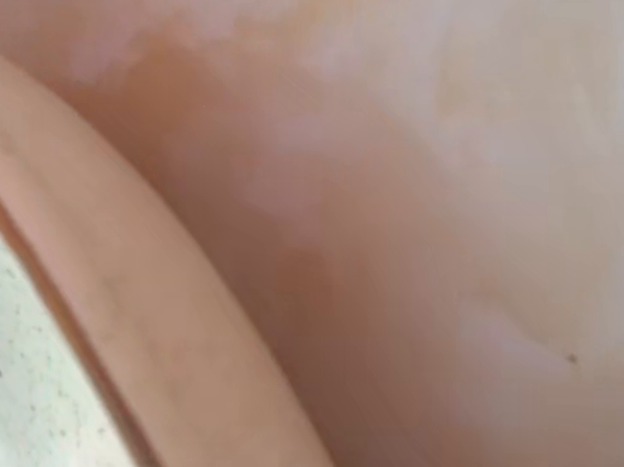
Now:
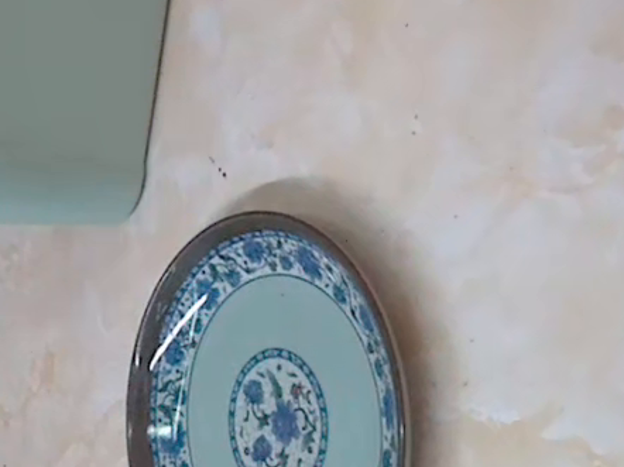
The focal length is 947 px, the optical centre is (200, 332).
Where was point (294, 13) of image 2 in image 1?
out of view
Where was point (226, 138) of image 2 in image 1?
out of view
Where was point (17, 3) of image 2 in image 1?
out of view
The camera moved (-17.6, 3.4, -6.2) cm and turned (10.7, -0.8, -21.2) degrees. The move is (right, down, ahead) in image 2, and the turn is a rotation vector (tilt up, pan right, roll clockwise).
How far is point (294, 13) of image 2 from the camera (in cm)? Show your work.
Same point in image 1: out of view, so can't triangulate
Estimated depth ≈ 36.0 cm
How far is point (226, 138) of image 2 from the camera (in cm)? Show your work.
Same point in image 1: out of view, so can't triangulate
Estimated depth ≈ 39.0 cm
